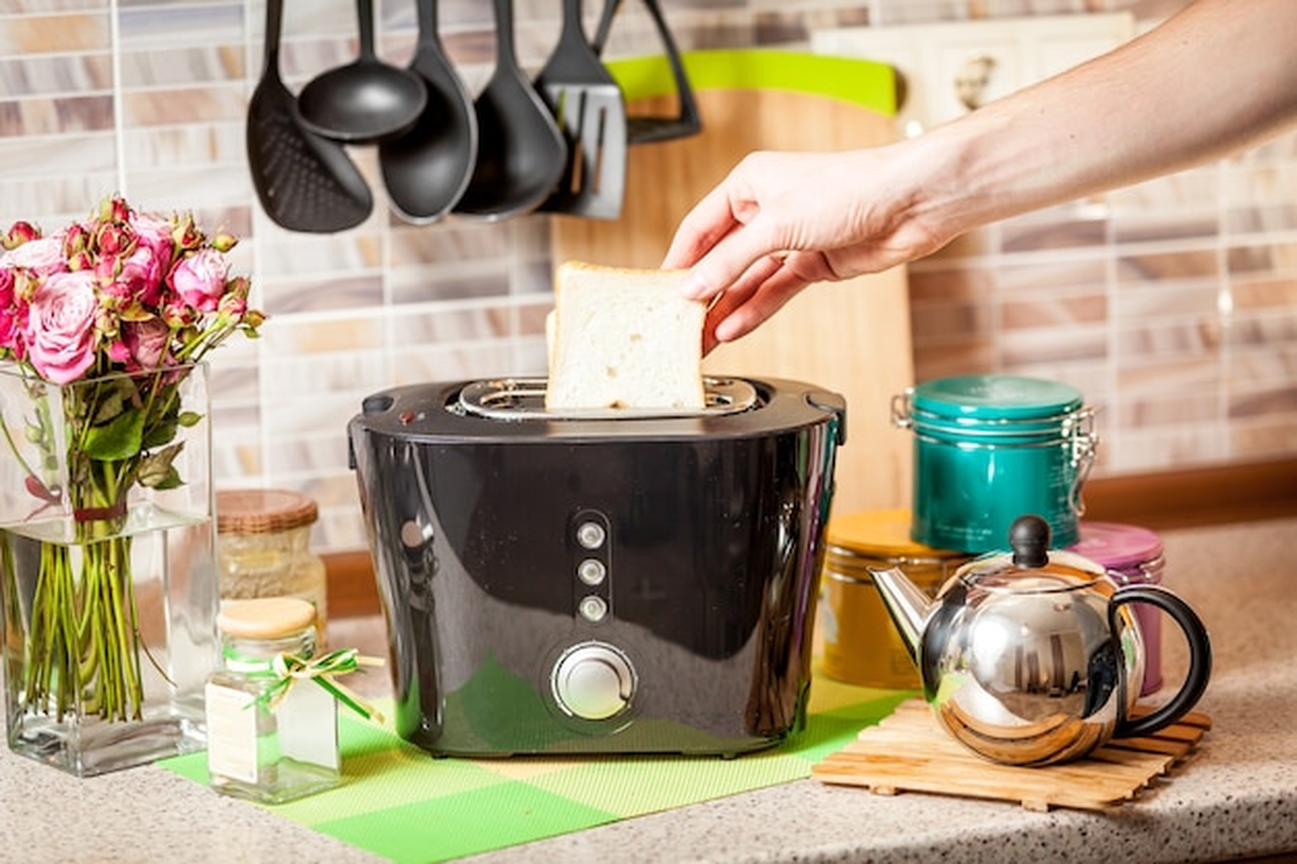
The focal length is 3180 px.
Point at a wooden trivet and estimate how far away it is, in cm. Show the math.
Pixel: (976, 775)
Edge pixels: (819, 763), (1184, 755)
Size in pixels = sqrt((1184 - 819)^2 + (763 - 755)^2) = 365 px
Physical size: about 20.9 cm
Distance from the camera = focal length * physical size / size in pixels = 3180 * 20.9 / 365 = 182.1 cm
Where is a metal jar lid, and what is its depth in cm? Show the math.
Pixel: (997, 411)
Edge pixels: (891, 405), (1092, 417)
Size in pixels = sqrt((1092 - 891)^2 + (417 - 405)^2) = 201 px
Physical size: about 12.6 cm
Distance from the camera = focal length * physical size / size in pixels = 3180 * 12.6 / 201 = 199.3 cm
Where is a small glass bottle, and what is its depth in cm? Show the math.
Pixel: (264, 720)
Edge pixels: (260, 599), (278, 802)
Size in pixels = sqrt((278 - 260)^2 + (802 - 599)^2) = 204 px
Physical size: about 11.7 cm
Distance from the camera = focal length * physical size / size in pixels = 3180 * 11.7 / 204 = 182.4 cm
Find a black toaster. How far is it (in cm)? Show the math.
Pixel: (597, 564)
Edge pixels: (373, 560), (817, 568)
Size in pixels = sqrt((817 - 373)^2 + (568 - 560)^2) = 444 px
Physical size: about 25.5 cm
Distance from the camera = focal length * physical size / size in pixels = 3180 * 25.5 / 444 = 182.6 cm
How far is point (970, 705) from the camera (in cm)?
179.2
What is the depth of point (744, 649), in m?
1.837
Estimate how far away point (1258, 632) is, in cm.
213.6
